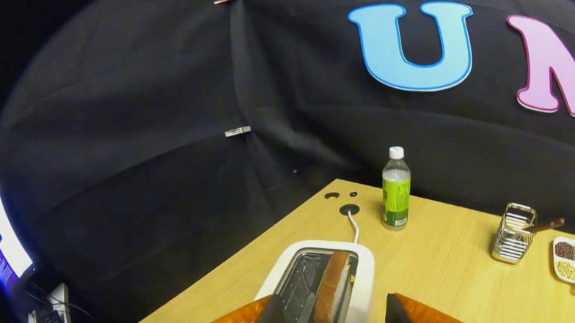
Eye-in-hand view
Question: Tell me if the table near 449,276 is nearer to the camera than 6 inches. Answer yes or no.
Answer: No.

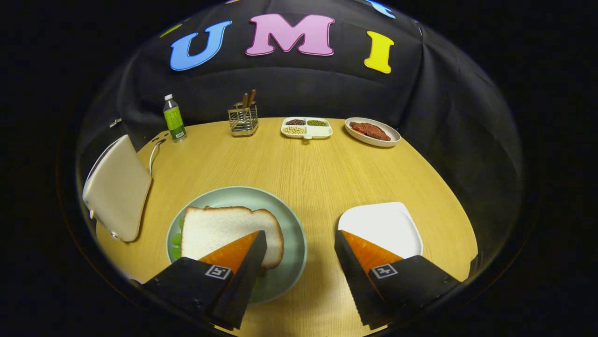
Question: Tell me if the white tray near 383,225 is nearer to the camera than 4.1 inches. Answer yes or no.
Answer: No.

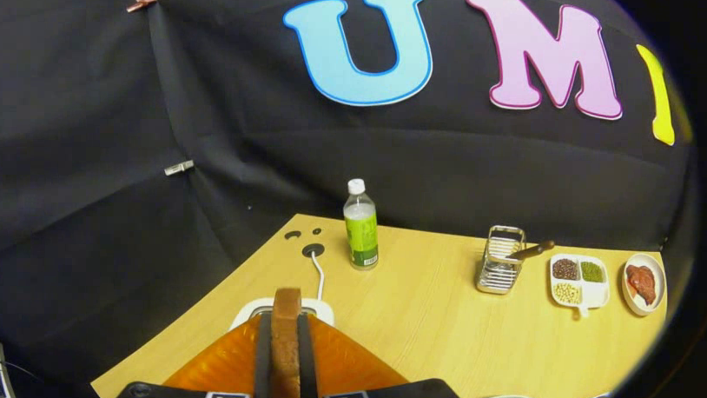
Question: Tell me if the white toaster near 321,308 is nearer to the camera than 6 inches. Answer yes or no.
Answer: No.

